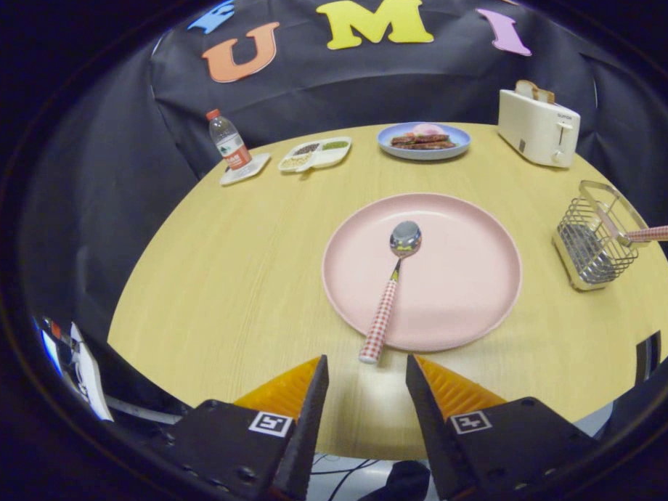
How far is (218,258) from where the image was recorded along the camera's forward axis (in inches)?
13.42

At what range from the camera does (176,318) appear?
0.900ft

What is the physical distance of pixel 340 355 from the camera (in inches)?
7.40

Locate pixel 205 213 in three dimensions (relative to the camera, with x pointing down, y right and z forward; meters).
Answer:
(-0.101, -0.307, 0.483)

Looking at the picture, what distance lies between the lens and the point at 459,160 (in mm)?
379

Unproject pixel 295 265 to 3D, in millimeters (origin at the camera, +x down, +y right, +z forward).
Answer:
(20, -47, 284)

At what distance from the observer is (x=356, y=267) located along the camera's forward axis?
0.823 ft

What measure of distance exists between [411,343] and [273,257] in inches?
8.28

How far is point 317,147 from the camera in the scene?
51.4cm

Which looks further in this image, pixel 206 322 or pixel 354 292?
pixel 206 322

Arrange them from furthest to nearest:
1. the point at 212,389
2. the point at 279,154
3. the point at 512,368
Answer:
1. the point at 279,154
2. the point at 212,389
3. the point at 512,368

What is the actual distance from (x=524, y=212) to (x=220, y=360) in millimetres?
448

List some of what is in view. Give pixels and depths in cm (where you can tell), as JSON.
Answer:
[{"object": "wire cutlery holder", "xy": [590, 242]}, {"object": "spoon", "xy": [392, 286], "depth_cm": 20.4}, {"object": "toaster", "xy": [538, 127], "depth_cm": 24.0}, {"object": "plastic water bottle", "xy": [228, 142]}, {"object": "pink plate", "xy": [470, 282], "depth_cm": 19.8}, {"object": "white divided tray", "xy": [316, 153], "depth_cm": 48.4}]

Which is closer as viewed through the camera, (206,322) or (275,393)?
(275,393)

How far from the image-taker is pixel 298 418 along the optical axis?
2.82 inches

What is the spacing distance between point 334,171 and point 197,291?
0.35 meters

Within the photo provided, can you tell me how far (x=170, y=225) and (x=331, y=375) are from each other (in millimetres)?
603

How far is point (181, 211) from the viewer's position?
555mm
